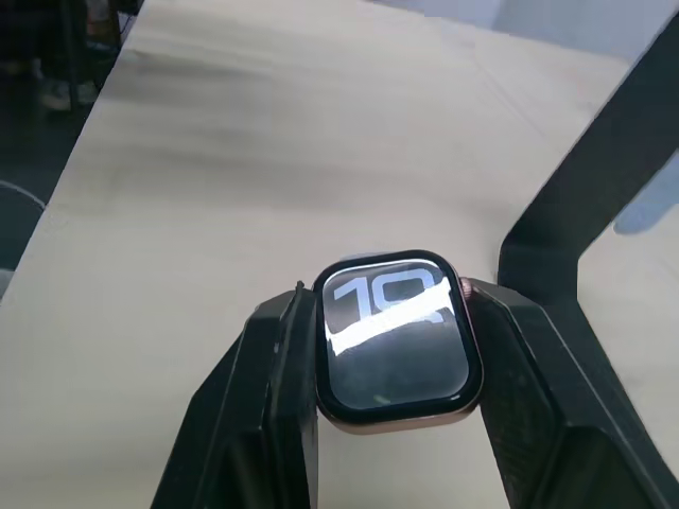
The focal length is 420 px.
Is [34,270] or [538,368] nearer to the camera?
[538,368]

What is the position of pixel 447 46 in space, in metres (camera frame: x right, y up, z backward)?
(0.138, 0.262, -0.528)

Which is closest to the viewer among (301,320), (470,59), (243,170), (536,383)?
(536,383)

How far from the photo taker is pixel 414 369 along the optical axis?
82mm

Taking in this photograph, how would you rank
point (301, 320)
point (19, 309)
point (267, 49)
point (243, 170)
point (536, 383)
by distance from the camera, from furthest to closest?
point (267, 49)
point (243, 170)
point (19, 309)
point (301, 320)
point (536, 383)

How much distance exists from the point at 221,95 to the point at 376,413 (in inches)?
11.13

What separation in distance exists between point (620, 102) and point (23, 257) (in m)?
0.262

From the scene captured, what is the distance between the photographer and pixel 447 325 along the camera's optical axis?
8.7 centimetres

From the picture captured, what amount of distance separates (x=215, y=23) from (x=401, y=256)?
393mm

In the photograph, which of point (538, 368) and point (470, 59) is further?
point (470, 59)

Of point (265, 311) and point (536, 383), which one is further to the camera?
point (265, 311)

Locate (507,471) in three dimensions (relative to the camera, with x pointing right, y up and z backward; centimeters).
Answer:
(3.1, -4.1, -7.7)

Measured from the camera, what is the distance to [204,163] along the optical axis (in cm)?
24.2

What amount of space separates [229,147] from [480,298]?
0.688 ft

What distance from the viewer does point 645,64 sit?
16.6 centimetres

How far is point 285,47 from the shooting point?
1.299ft

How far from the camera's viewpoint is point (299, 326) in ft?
0.270

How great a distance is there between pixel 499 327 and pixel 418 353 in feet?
0.054

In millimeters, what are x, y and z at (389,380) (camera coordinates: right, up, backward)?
(10, -25, -81)

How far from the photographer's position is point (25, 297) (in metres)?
0.161

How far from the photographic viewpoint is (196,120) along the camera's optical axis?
10.78 inches

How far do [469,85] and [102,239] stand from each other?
0.396 meters

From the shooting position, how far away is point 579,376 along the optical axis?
6.1 cm
